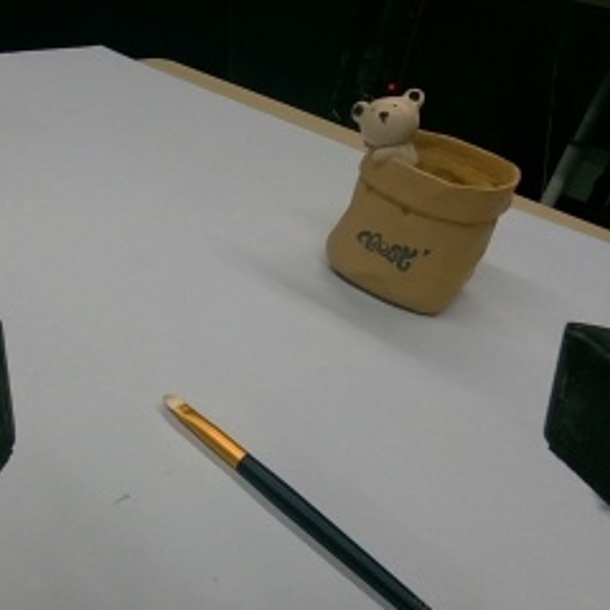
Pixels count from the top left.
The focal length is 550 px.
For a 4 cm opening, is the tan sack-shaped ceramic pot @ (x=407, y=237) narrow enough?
no
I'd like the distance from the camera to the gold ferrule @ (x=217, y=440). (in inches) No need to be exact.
approx. 8 in
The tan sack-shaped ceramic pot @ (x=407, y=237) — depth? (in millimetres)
approx. 279 mm
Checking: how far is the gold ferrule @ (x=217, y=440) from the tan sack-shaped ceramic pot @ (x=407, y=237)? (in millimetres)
approx. 145 mm
